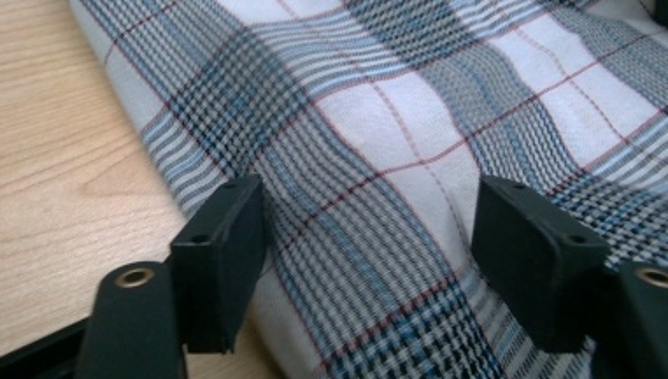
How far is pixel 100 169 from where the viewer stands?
117mm

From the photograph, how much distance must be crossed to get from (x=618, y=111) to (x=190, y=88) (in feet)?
0.50

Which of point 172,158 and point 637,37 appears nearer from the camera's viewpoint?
point 172,158

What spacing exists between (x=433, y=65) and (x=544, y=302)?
0.10m

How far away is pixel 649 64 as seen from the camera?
0.15m

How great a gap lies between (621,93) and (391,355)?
13.4 centimetres

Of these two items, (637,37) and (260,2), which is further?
(637,37)

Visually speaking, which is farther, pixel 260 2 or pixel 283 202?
pixel 260 2

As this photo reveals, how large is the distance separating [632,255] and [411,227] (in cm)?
5.8

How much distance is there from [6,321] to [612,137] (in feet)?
0.63

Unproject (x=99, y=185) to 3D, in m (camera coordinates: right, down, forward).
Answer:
(-0.071, -0.001, 0.115)

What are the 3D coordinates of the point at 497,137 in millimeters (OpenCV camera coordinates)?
(52, -17, 121)

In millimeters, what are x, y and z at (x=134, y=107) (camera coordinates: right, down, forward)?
(-67, -27, 127)

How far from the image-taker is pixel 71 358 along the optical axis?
0.06m

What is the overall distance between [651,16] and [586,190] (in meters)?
0.11

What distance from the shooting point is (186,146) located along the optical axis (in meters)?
0.12

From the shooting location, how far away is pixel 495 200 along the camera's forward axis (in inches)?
3.38

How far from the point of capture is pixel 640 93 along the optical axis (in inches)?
5.74

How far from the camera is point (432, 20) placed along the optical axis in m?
0.15

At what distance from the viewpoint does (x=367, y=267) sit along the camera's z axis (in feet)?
0.32

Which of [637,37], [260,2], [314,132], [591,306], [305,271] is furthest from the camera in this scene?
[637,37]

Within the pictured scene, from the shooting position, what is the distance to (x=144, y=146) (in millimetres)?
122

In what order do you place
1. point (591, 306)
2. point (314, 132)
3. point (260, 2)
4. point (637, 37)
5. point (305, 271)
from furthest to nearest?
point (637, 37)
point (260, 2)
point (314, 132)
point (305, 271)
point (591, 306)
